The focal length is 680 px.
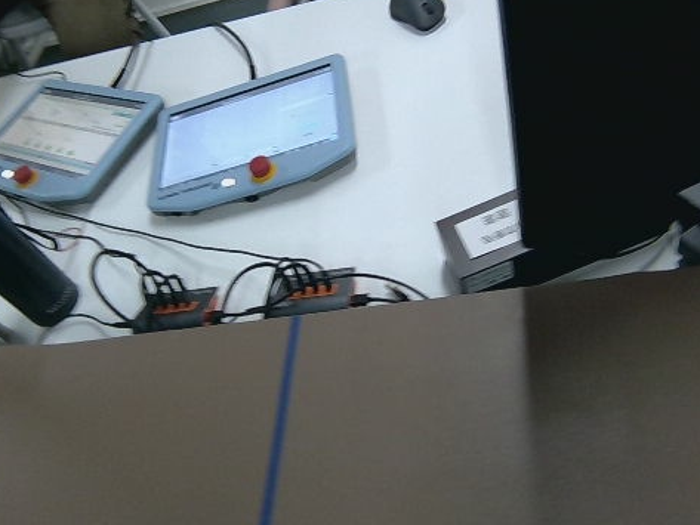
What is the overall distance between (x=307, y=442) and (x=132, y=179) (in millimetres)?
488

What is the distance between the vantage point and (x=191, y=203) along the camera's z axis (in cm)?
80.5

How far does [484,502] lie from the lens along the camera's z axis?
47.7 centimetres

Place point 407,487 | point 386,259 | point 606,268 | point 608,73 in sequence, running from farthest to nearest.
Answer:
point 386,259 → point 606,268 → point 407,487 → point 608,73

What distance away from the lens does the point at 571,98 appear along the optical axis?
425 millimetres

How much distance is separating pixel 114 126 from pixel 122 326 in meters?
0.30

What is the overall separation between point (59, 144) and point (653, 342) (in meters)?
0.76

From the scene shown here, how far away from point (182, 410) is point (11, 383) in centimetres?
18.9

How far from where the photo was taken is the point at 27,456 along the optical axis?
0.59m

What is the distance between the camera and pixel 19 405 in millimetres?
628

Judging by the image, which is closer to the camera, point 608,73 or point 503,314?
point 608,73

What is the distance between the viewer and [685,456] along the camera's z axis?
45.8cm

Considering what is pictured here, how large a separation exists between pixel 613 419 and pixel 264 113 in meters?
0.56

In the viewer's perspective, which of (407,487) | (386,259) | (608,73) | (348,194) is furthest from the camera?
(348,194)

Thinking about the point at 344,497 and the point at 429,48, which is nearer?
the point at 344,497

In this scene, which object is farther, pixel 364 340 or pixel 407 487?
pixel 364 340

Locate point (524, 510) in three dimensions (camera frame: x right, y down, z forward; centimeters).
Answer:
(11.8, 16.8, 46.6)

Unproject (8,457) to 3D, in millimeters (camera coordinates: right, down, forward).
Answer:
(-294, 168, 596)

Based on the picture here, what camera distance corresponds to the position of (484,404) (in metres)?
0.51

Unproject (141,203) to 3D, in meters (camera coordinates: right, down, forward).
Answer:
(-0.259, -0.074, 0.852)

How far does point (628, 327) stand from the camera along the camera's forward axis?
20.36 inches

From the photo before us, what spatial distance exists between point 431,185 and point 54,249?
46.4 cm

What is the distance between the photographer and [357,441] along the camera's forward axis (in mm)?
526
